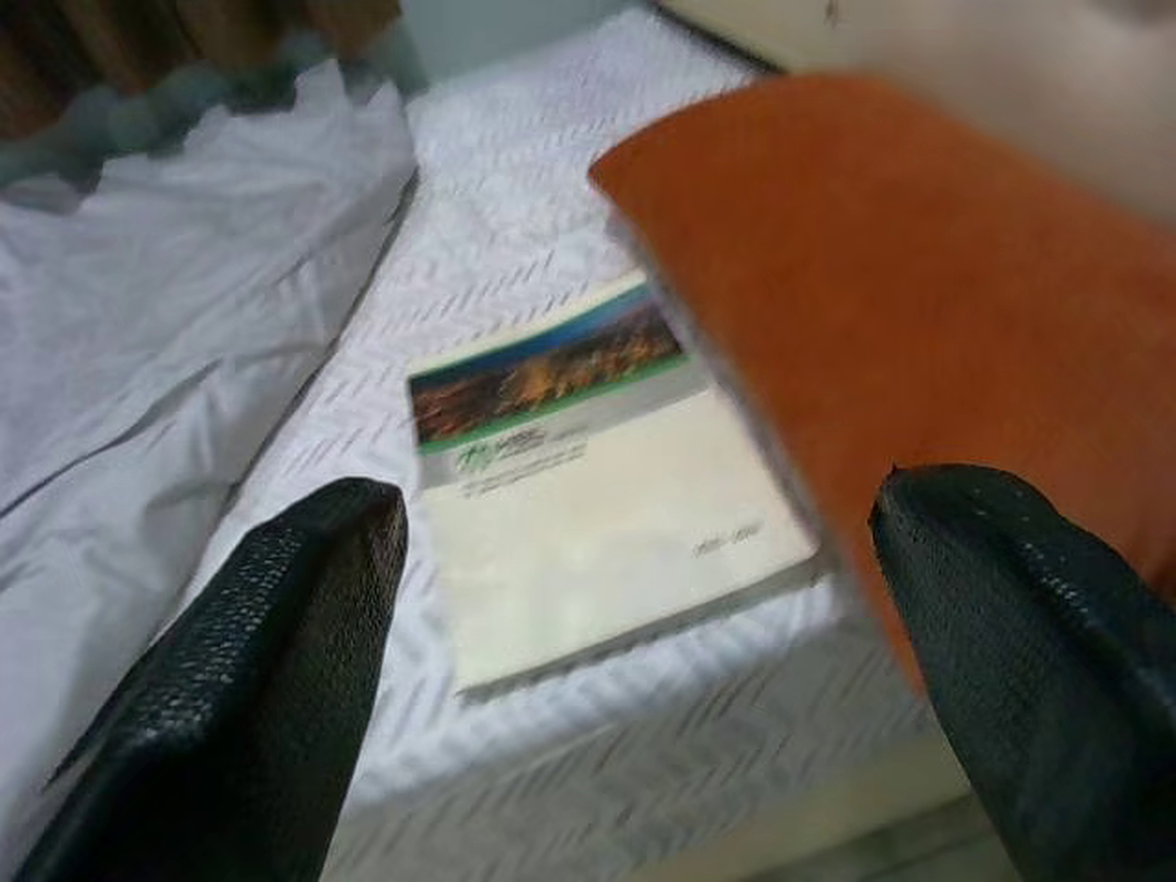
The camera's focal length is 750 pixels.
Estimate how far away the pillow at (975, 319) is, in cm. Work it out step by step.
Actual span ≈ 19.5 cm
Opposite edges: (782, 444), (1131, 219)
Apparent span = √((1131 − 782)² + (444 − 219)²) = 415 px
Distance from the camera = focal length × actual span / apparent span = 750 × 19.5 / 415 = 35.2 cm
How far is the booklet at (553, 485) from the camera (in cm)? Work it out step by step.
Actual span ≈ 19.9 cm
Opposite edges: (431, 529), (740, 418)
Apparent span = √((740 − 431)² + (529 − 418)²) = 328 px
Distance from the camera = focal length × actual span / apparent span = 750 × 19.9 / 328 = 45.5 cm
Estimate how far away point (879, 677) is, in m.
0.409
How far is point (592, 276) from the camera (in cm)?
61.4
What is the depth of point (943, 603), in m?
0.080
